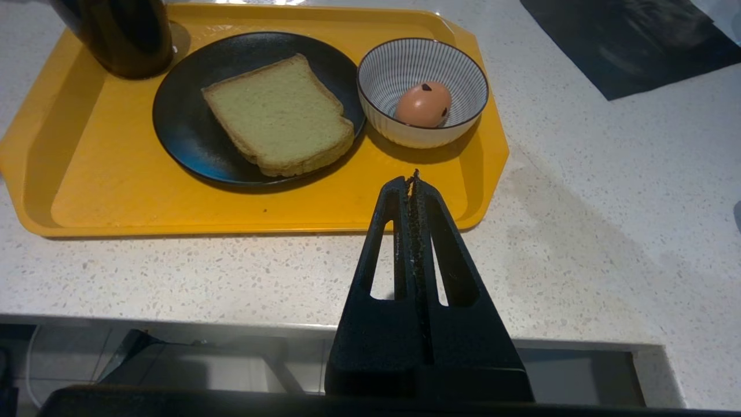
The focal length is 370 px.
If the left and right halves of the photo were swapped, would the yellow tray at column 99, row 184 end up in the left half?
Answer: no
After a vertical flip of this frame, where would the yellow tray at column 99, row 184 appear: right or left?
Answer: left
